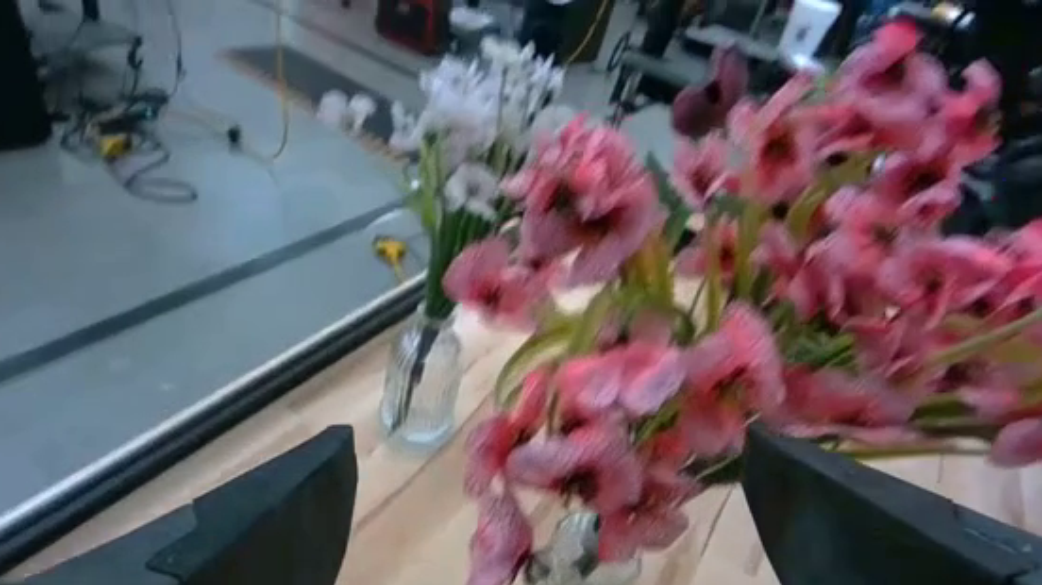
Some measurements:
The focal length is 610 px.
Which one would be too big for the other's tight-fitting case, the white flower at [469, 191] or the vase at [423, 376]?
the vase

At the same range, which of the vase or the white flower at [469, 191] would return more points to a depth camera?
the vase

